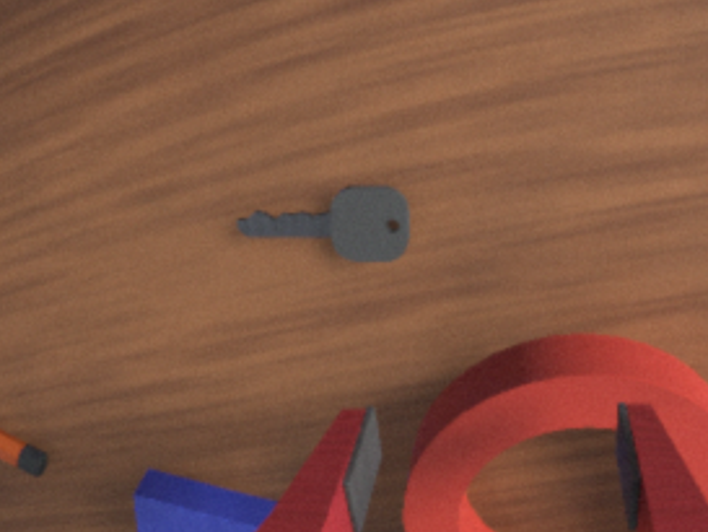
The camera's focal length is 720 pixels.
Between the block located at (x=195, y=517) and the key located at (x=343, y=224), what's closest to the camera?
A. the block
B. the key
B
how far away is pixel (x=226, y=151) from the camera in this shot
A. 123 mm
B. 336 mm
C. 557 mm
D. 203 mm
D
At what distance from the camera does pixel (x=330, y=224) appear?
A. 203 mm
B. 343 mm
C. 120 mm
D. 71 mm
A
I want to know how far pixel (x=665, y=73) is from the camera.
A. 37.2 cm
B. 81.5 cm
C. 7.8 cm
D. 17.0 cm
D
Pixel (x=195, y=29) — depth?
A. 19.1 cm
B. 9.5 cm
A
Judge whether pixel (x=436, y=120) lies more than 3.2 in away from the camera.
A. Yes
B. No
A
